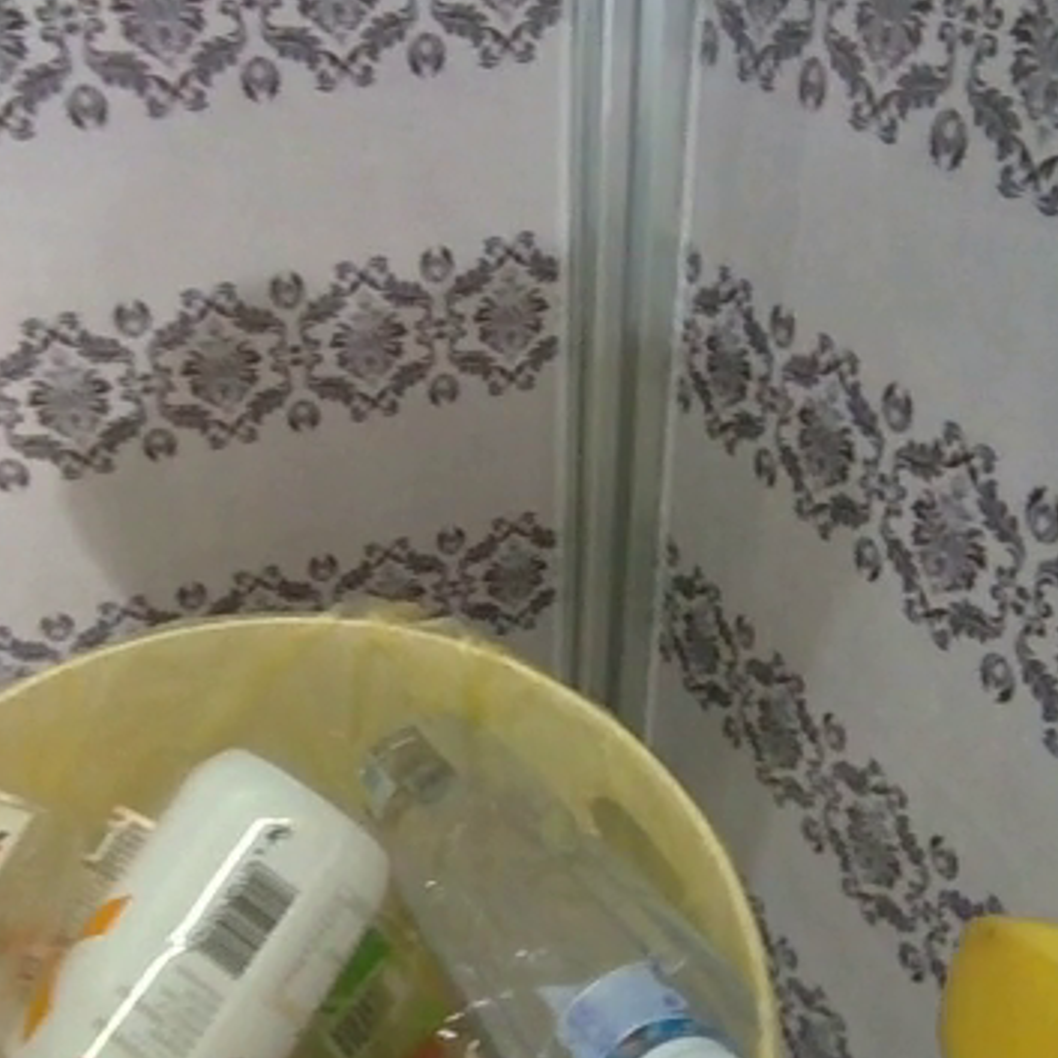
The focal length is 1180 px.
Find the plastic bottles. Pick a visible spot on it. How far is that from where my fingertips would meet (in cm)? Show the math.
Where the fingertips would meet: pixel (368, 979), depth: about 9.3 cm
Plastic bottles: pixel (193, 927), depth: about 30.5 cm
Forward = object depth - fingertip depth = 30.5 - 9.3 = 21.2 cm
Right of the fingertips: about -4.4 cm
Down from the fingertips: about 6.6 cm
Straight-line distance = sqrt(forward^2 + right^2 + down^2) = sqrt(21.2^2 + (-4.4)^2 + 6.6^2) = 22.6 cm
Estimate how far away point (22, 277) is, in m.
0.43
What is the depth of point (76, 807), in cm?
40.4
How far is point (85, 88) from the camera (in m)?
0.40
